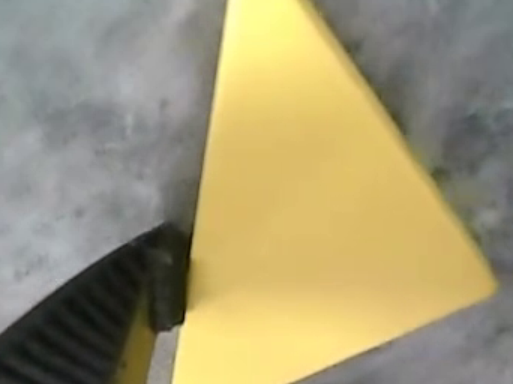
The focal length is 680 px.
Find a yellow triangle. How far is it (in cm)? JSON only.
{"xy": [314, 210], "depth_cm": 10.4}
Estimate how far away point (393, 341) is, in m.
0.124
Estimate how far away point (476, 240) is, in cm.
11.1
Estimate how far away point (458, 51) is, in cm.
9.8
